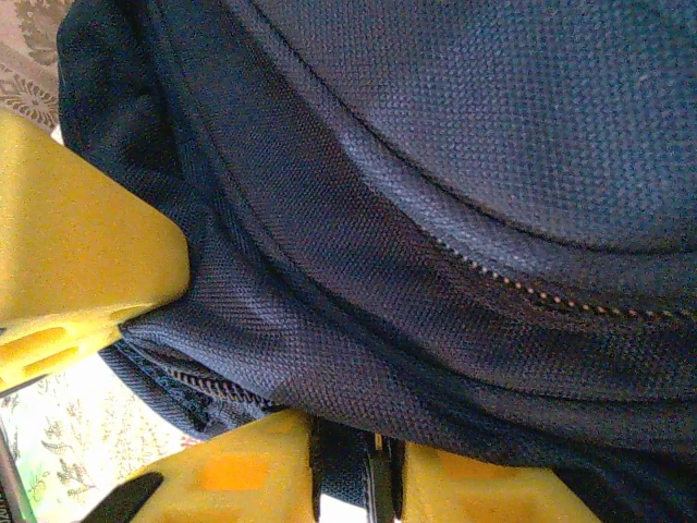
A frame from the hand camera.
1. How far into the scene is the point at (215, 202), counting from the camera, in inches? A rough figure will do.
Looks like 4 in.
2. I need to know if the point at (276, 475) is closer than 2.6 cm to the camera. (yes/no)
No
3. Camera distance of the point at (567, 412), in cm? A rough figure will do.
About 6 cm from the camera.
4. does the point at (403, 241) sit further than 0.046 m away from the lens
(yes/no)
Yes
